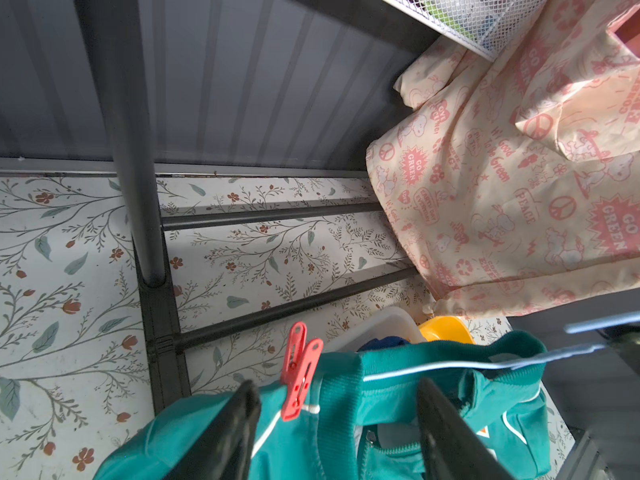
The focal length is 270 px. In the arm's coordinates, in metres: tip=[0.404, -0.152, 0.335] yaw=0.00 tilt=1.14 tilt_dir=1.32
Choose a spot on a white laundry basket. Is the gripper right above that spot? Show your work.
White laundry basket: pixel (480, 24)
Where the gripper would land: (215, 426)
Offset right in the image ≈ 0.172 m
Offset up in the image ≈ 0.380 m
Image right, in the arm's axes = (cos(yaw), sin(yaw)) = (cos(0.00), sin(0.00)) = (1.000, 0.000)
Image up, in the arm's axes = (-sin(yaw), cos(yaw)) = (0.000, 1.000)
Move = offset right * image right + offset up * image up = 0.172 * (1.000, 0.000) + 0.380 * (0.000, 1.000) = (0.172, 0.380) m
Goal = tip + move = (0.404, -0.152) + (0.172, 0.380) = (0.576, 0.228) m
Distance to move = sqrt(0.172^2 + 0.380^2) = 0.417 m
Lined up (within 0.02 m)? 0.417 >= 0.02, so no
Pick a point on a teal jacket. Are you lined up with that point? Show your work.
Teal jacket: pixel (312, 442)
Where the gripper would land: (215, 426)
Offset right in the image ≈ 0.035 m
Offset up in the image ≈ -0.015 m
Image right, in the arm's axes = (cos(yaw), sin(yaw)) = (cos(0.00), sin(0.00)) = (1.000, 0.000)
Image up, in the arm's axes = (-sin(yaw), cos(yaw)) = (0.000, 1.000)
Move = offset right * image right + offset up * image up = 0.035 * (1.000, 0.000) + (-0.015) * (0.000, 1.000) = (0.035, -0.015) m
Goal = tip + move = (0.404, -0.152) + (0.035, -0.015) = (0.439, -0.167) m
Distance to move = sqrt(0.035^2 + (-0.015)^2) = 0.038 m
Lined up (within 0.02 m)? 0.038 >= 0.02, so no
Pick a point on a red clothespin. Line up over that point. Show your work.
Red clothespin: pixel (301, 357)
Where the gripper would land: (215, 426)
Offset right in the image ≈ 0.016 m
Offset up in the image ≈ 0.028 m
Image right, in the arm's axes = (cos(yaw), sin(yaw)) = (cos(0.00), sin(0.00)) = (1.000, 0.000)
Image up, in the arm's axes = (-sin(yaw), cos(yaw)) = (0.000, 1.000)
Move = offset right * image right + offset up * image up = 0.016 * (1.000, 0.000) + 0.028 * (0.000, 1.000) = (0.016, 0.028) m
Goal = tip + move = (0.404, -0.152) + (0.016, 0.028) = (0.420, -0.124) m
Distance to move = sqrt(0.016^2 + 0.028^2) = 0.032 m
Lined up already (within 0.02 m)? 0.032 >= 0.02, so no
